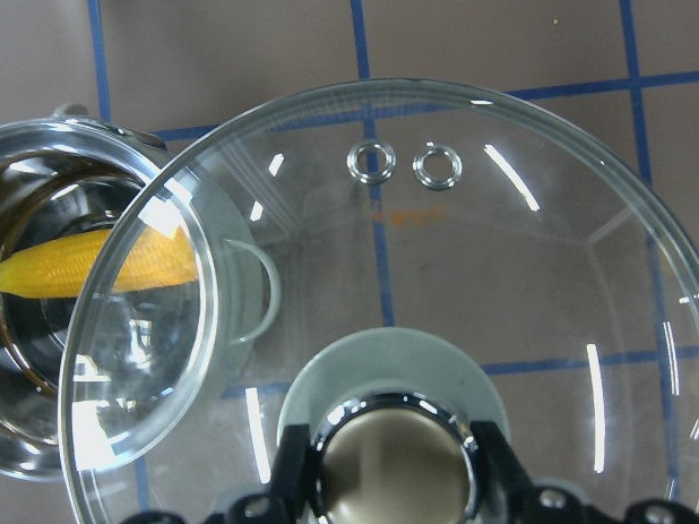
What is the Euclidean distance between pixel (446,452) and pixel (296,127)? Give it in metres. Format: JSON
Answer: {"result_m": 0.135}
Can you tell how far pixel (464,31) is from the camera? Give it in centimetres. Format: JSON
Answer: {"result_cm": 46.2}
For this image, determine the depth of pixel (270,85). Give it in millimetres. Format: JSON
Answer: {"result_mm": 474}
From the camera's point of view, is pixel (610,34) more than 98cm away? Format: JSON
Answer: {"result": false}
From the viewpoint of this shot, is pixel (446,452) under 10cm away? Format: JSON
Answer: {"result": false}
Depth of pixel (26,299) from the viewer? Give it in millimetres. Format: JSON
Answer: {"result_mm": 436}
